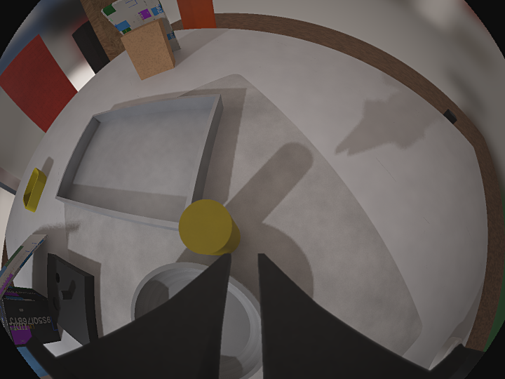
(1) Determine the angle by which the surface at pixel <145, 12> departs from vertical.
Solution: 33 degrees
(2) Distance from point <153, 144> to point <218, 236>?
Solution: 171 millimetres
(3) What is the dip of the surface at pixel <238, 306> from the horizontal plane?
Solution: 1 degree
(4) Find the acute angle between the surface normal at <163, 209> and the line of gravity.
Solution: 0 degrees
